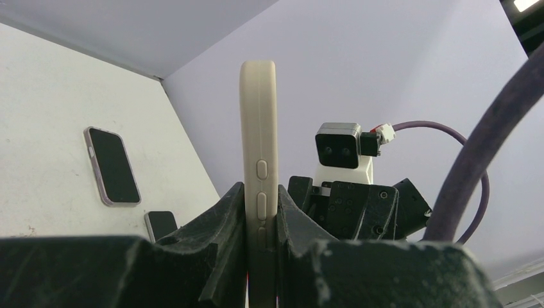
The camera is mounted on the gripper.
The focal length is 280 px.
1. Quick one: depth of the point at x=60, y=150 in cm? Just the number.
41.6
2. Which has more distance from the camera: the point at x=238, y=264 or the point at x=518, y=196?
point at x=518, y=196
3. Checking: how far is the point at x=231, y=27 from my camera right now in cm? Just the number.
83.2
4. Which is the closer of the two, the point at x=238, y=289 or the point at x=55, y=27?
point at x=238, y=289
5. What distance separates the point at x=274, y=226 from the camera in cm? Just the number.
10.3
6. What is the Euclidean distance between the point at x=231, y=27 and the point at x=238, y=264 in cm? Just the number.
85.9
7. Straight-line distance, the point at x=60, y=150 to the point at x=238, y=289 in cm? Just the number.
44.8
